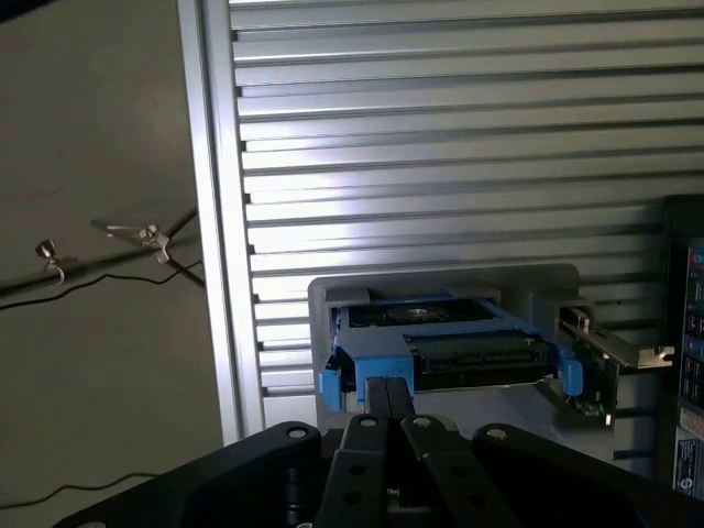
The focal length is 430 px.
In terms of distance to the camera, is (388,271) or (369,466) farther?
(388,271)

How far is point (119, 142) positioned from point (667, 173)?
1.24 meters

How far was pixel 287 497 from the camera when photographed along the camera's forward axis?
0.323 ft

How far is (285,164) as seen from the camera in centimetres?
33.8

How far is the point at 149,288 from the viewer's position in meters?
1.21

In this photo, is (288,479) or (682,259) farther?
(682,259)

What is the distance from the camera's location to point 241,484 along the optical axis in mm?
88

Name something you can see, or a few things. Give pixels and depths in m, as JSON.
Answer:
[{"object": "floor", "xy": [98, 373], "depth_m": 1.248}]

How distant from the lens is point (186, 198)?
3.868 feet

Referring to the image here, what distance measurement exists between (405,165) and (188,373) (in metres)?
1.10

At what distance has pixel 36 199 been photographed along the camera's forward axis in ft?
3.91

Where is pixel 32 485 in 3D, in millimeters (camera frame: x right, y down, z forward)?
(-975, 663, 1308)

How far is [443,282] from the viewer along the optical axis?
347 millimetres

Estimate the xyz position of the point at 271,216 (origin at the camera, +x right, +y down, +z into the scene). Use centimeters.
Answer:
(-6.4, -4.2, 34.3)

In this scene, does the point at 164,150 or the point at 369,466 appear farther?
the point at 164,150

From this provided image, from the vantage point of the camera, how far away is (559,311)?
1.031 ft

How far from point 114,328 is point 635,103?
51.24 inches

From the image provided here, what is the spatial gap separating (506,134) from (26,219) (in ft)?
4.42
